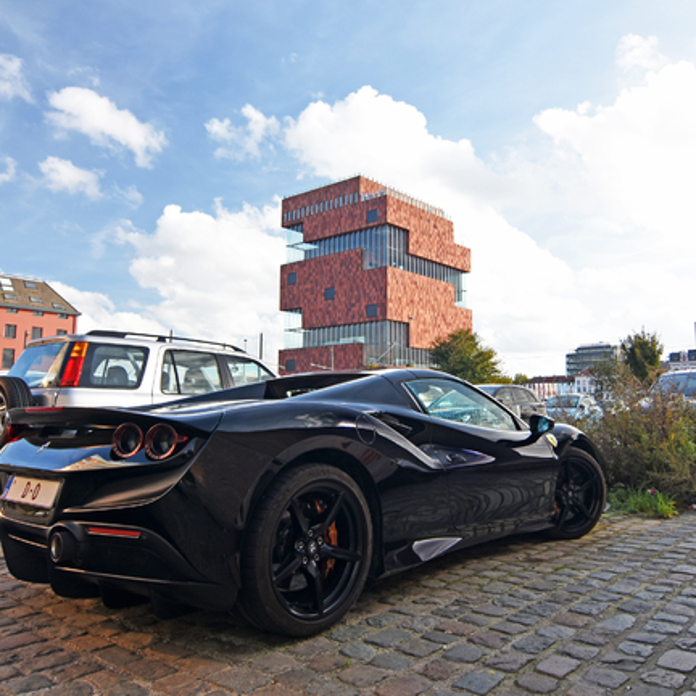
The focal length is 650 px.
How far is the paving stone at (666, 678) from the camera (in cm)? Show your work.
Edge pixels: (642, 674), (683, 684)
Physical size ≈ 15.4 cm
Size in the image = √((683 − 642)² + (684 − 674)²) = 42 px
Distance = focal length × physical size / size in the image = 650 × 15.4 / 42 = 238.3 cm
